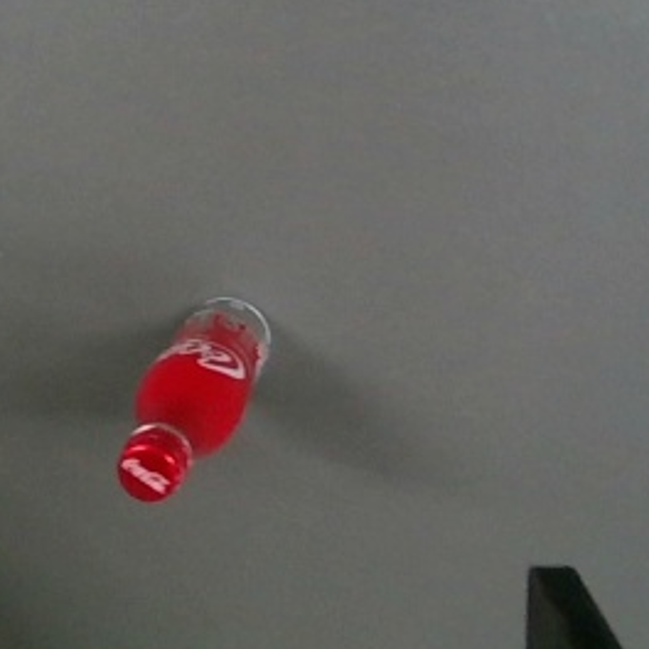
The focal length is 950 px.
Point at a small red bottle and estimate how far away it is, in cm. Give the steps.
Position in the image: (195, 394)
Opposite edges: (151, 369), (233, 432)
Size in the image = sqrt((233 - 151)**2 + (432 - 369)**2) = 103 px
True size ~ 5.0 cm
Depth = focal length * true size / size in the image = 950 * 5.0 / 103 = 46.1 cm
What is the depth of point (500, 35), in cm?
52.4
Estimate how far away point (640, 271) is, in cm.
54.5
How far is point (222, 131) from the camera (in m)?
0.55
